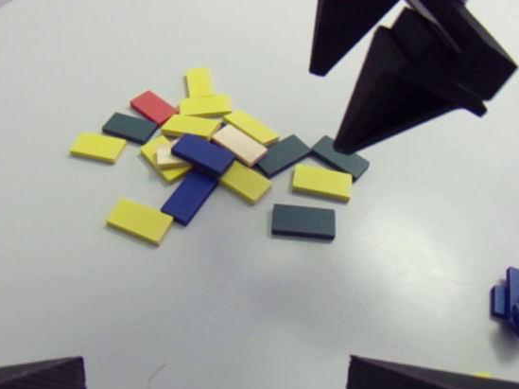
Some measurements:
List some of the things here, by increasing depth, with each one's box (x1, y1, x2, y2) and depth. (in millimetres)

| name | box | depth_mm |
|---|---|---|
| yellow block | [106, 199, 173, 245] | 285 |
| yellow block | [292, 164, 353, 202] | 294 |
| blue block | [161, 171, 218, 225] | 295 |
| blue block | [171, 133, 234, 177] | 295 |
| yellow block | [219, 161, 272, 204] | 297 |
| natural wooden block | [212, 125, 268, 167] | 304 |
| yellow block | [70, 133, 127, 163] | 320 |
| yellow block | [223, 111, 280, 146] | 323 |
| yellow block | [161, 115, 220, 140] | 324 |
| yellow block | [180, 95, 232, 116] | 337 |
| red block | [130, 91, 178, 126] | 342 |
| yellow block | [185, 67, 214, 97] | 354 |

